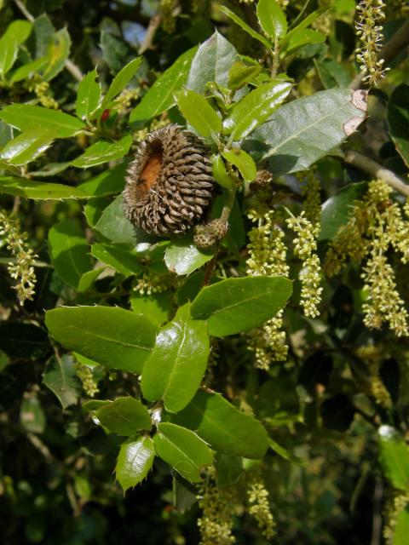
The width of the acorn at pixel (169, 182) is twenty-four millimetres.
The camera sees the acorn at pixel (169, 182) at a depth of two hundred thirteen millimetres.
